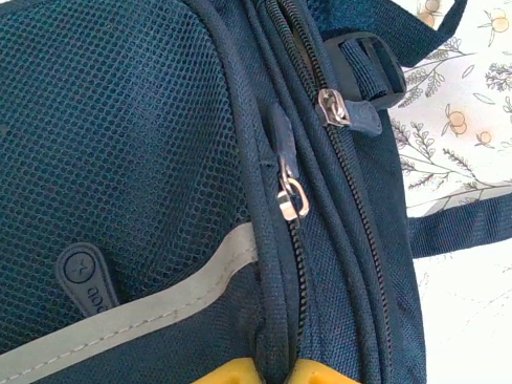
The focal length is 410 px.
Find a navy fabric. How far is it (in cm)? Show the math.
Position in the image: (490, 220)
Edges: (485, 199), (497, 242)
Span in the image = sqrt((497 - 485)^2 + (242 - 199)^2) = 45 px
True span: about 2.6 cm
Distance from the camera = focal length * true span / span in the image = 410 * 2.6 / 45 = 23.7 cm
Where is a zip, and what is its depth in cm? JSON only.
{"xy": [335, 115], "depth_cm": 12.2}
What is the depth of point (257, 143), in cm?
9.5
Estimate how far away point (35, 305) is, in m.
0.116
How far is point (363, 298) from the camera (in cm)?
10.6
